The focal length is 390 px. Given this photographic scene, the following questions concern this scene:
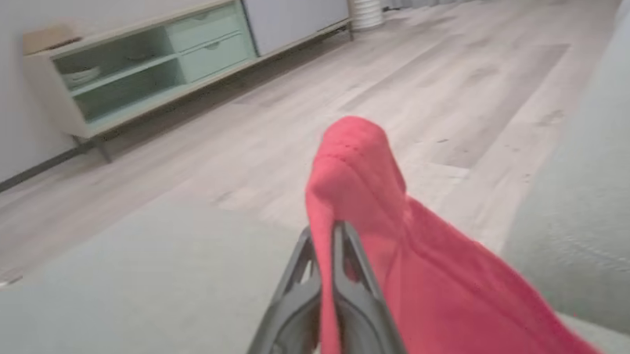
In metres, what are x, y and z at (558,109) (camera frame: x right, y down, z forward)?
(0.790, -0.221, 1.244)

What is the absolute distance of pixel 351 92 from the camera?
6.068 ft

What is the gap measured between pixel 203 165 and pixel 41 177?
88.1cm

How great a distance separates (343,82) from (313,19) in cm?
71.7

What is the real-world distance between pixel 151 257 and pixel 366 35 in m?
2.793

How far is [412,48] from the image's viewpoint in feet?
7.492

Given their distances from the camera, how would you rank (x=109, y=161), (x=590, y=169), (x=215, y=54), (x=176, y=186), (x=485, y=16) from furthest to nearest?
(x=485, y=16), (x=215, y=54), (x=109, y=161), (x=176, y=186), (x=590, y=169)

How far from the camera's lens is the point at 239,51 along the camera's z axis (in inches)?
83.82

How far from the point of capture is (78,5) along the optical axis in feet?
5.983

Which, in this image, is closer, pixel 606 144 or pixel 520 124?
pixel 606 144

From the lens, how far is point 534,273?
1.132 feet

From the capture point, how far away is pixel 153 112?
89.67 inches

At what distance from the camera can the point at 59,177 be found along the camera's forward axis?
173.9 centimetres

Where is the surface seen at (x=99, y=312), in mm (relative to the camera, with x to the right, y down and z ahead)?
(-183, 116, 322)

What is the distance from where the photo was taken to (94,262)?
405 millimetres

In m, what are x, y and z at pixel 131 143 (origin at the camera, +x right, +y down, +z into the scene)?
(-0.897, -0.162, 1.921)

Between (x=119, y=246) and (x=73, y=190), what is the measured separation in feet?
4.527

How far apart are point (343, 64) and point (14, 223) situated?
176.7 cm

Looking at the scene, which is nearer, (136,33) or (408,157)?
(408,157)

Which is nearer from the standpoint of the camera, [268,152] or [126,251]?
[126,251]

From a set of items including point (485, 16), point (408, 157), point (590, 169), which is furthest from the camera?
point (485, 16)

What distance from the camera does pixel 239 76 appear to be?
2.613 meters

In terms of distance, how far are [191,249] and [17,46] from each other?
1.852 metres
